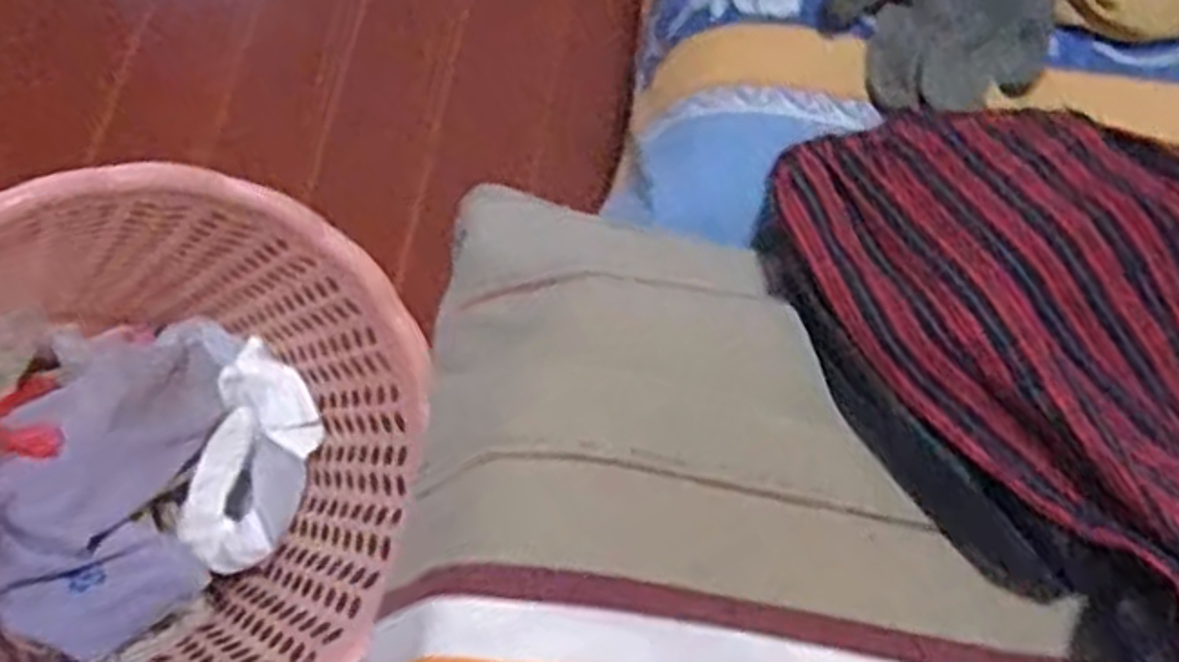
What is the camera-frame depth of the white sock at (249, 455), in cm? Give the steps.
Edges: (284, 363), (222, 575)
Actual size across the line of sight ≈ 13.6 cm
Size in pixels = √((284 - 222)² + (575 - 363)²) = 221 px
Focal length ≈ 1090 px
Distance = focal length × actual size / size in pixels = 1090 × 13.6 / 221 = 67.1 cm
